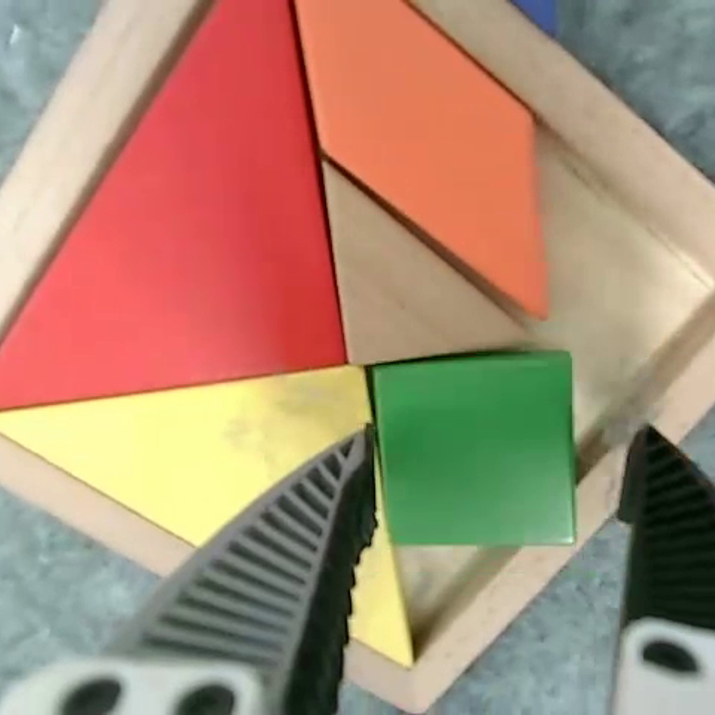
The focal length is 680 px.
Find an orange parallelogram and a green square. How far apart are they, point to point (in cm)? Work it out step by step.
Orange parallelogram: pixel (423, 151), depth ≈ 10.1 cm
Green square: pixel (475, 447), depth ≈ 11.5 cm
Offset in the image plane ≈ 4.7 cm
Depth offset = 11.5 - 10.1 = 1.4 cm
Total distance = √(offset in the image plane² + depth offset²) = √(4.7² + 1.4²) = 4.9 cm
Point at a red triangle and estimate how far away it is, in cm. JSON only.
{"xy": [185, 252], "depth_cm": 10.7}
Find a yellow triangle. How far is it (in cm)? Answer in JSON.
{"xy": [200, 447], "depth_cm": 12.4}
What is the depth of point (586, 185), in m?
0.114
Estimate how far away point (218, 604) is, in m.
0.085
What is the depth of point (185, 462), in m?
0.125
